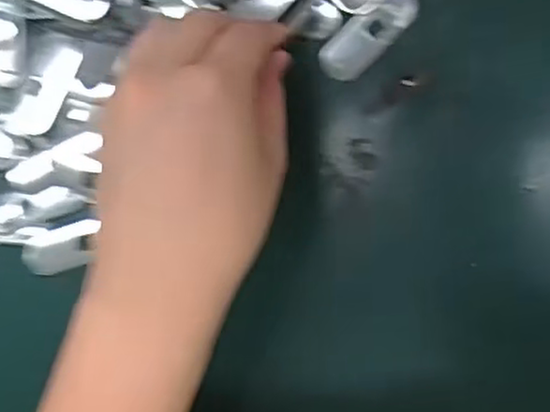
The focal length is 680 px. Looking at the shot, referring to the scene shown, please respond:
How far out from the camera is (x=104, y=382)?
24.5 centimetres

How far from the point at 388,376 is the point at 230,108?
0.233 meters

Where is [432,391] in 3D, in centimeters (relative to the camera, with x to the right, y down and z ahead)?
(9.4, 11.1, 40.4)

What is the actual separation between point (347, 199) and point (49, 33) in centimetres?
17.6

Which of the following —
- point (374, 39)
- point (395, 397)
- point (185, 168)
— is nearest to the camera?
point (185, 168)

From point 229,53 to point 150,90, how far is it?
0.100ft

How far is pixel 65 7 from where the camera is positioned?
0.323 metres

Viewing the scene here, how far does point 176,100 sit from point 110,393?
4.08 inches

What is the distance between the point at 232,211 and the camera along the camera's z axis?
9.34 inches

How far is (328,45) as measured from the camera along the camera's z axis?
30.7cm

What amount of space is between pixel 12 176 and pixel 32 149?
16 mm

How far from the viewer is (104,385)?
0.805 feet

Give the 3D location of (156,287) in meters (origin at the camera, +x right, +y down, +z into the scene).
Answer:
(-0.040, 0.028, 0.238)

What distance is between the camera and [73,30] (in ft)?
1.064

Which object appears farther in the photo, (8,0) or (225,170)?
(8,0)

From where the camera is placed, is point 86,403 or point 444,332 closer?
point 86,403

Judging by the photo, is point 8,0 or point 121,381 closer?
point 121,381

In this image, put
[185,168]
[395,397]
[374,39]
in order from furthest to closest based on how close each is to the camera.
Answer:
[395,397]
[374,39]
[185,168]

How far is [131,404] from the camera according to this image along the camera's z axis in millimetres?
244

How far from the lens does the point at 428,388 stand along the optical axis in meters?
0.404

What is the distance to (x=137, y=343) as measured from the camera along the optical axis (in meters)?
0.242

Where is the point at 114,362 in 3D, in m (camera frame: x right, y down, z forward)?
(-0.055, 0.054, 0.244)

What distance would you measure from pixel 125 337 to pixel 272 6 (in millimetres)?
161
